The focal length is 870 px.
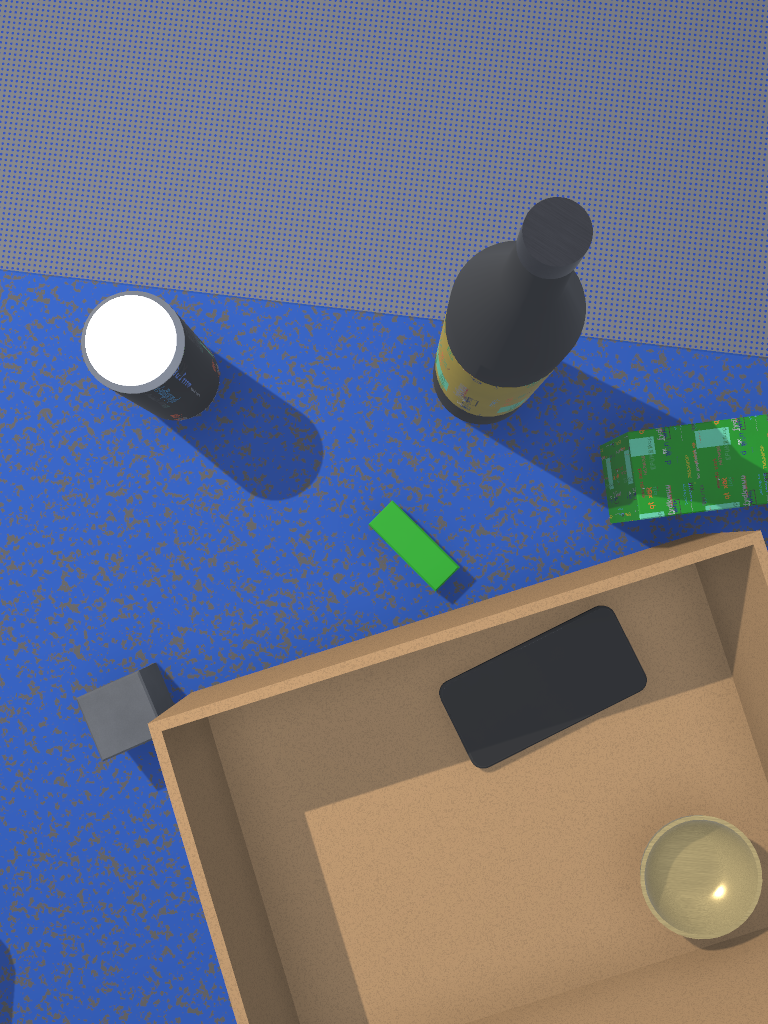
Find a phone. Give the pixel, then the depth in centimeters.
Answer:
(542,686), 64.7 centimeters

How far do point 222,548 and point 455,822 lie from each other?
0.888 feet

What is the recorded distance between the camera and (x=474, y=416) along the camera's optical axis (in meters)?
0.634

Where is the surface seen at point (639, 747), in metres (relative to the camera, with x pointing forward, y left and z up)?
(0.652, -0.192, -0.177)

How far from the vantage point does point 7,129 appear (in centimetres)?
163.9

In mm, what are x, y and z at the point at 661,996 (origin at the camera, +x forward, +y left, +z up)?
(602, -192, -335)

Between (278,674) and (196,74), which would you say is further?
(196,74)

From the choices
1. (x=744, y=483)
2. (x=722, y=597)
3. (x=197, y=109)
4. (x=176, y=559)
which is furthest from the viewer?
(x=197, y=109)

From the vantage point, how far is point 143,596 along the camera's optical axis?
66.3cm

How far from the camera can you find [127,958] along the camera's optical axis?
25.61 inches

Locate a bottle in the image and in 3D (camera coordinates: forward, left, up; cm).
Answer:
[513,315], at (43.8, -6.5, 9.9)

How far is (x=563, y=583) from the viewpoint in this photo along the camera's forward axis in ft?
1.964

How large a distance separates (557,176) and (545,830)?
1.323 metres

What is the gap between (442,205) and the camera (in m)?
1.627

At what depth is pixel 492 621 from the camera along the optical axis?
0.541m

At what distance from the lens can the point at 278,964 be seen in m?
0.637

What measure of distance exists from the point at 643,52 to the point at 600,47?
0.081 m

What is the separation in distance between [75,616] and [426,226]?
1184 mm

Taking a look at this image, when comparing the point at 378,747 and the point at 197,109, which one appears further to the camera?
the point at 197,109
